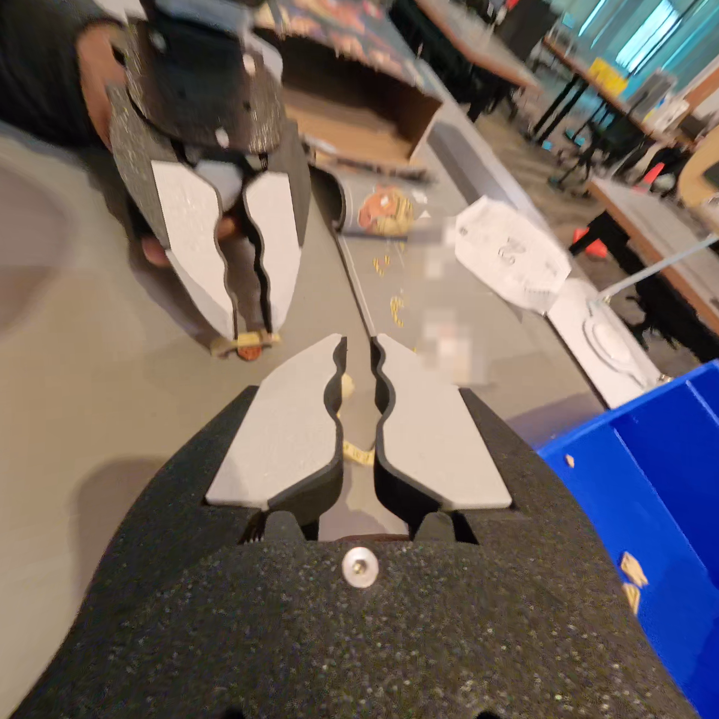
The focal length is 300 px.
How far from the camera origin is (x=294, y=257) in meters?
0.183

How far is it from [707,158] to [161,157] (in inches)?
21.96

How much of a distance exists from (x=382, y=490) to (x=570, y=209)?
164.71 inches

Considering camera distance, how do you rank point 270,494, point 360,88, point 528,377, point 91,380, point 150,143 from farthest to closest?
point 360,88
point 528,377
point 91,380
point 150,143
point 270,494

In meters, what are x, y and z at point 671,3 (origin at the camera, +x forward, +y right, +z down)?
(4.233, 4.380, -5.000)

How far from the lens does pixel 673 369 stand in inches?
70.57

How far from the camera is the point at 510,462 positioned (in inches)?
2.85

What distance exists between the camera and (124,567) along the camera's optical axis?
52mm

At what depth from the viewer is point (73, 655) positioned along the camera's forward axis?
0.043 m

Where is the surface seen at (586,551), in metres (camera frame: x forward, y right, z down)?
(0.056, 0.042, 0.036)

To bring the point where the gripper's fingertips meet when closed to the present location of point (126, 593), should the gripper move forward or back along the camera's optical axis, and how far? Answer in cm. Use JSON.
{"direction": "back", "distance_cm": 9.5}

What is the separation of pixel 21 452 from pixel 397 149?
0.516m

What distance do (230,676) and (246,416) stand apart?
53 millimetres

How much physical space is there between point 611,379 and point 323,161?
0.433 m

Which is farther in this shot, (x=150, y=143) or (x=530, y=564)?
(x=150, y=143)

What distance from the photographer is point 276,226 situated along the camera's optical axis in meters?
0.175

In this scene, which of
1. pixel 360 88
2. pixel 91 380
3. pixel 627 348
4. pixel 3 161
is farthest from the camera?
pixel 360 88

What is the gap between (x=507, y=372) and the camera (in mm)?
310

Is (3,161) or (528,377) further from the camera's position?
(528,377)

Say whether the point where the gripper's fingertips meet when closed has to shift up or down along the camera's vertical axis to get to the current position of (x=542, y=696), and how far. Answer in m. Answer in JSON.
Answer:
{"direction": "down", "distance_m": 0.052}

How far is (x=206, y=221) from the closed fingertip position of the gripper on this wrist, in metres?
0.102

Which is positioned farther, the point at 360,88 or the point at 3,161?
the point at 360,88

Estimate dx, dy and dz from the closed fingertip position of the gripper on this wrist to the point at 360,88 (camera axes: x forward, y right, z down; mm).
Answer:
(357, 1, -441)

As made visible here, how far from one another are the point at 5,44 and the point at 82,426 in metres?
0.221

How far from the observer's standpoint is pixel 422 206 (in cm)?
31.9

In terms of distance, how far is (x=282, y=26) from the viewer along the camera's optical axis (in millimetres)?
309

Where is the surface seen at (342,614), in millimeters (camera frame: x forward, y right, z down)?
(45, -2, 38)
